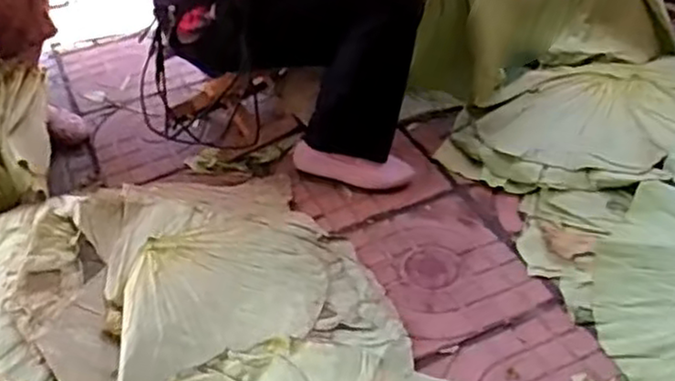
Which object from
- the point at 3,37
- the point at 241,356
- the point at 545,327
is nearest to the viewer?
the point at 241,356

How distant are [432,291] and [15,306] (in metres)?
0.639

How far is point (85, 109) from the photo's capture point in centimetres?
168.6

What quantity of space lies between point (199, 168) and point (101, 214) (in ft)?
1.193

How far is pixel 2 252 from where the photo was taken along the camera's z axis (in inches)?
43.44

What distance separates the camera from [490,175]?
1.411 meters

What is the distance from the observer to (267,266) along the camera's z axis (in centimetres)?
117.0

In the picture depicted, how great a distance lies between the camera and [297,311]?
1.107 m

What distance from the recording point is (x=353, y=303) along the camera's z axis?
3.821ft

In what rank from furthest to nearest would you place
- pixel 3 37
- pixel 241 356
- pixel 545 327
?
1. pixel 3 37
2. pixel 545 327
3. pixel 241 356

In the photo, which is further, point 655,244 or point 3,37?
point 3,37

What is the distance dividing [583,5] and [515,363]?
0.960 meters

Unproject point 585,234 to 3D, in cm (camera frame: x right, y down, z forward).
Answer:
(42.7, 7.5, 125.2)

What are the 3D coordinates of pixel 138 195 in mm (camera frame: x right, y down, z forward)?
(-338, 9, 1225)

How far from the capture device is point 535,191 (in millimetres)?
1342

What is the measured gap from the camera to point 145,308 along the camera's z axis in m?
1.044

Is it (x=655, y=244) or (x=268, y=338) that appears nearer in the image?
(x=268, y=338)

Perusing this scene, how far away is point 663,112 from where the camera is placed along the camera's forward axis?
1.470 metres

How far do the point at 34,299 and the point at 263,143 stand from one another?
60.8 cm

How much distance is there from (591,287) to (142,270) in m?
0.715

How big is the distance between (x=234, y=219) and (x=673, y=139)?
83.8cm

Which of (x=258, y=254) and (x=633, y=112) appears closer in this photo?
(x=258, y=254)

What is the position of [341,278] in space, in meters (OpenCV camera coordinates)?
(0.007, 0.147, 1.221)
